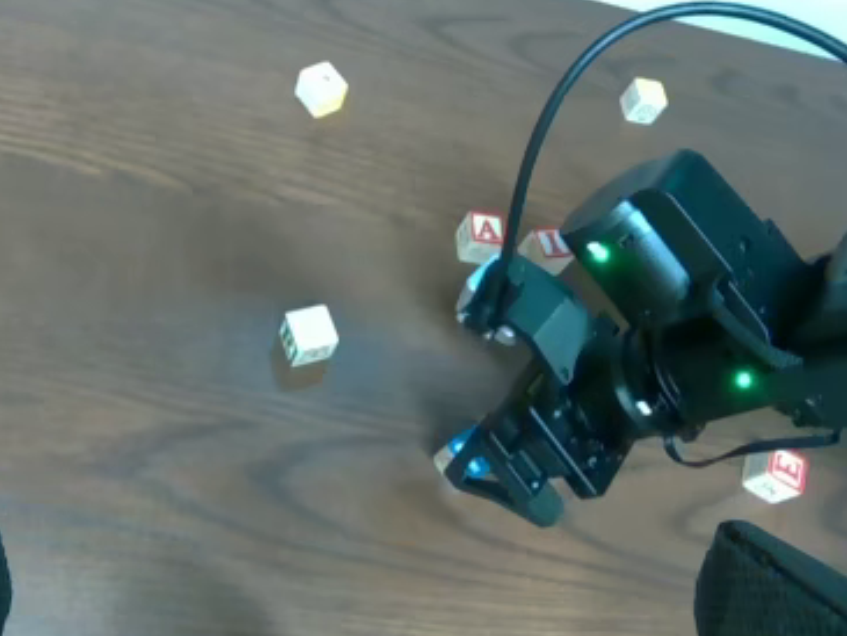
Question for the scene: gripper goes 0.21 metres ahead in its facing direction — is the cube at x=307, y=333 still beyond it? Yes
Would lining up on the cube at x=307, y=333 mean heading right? No
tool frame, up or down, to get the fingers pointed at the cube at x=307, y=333 Down
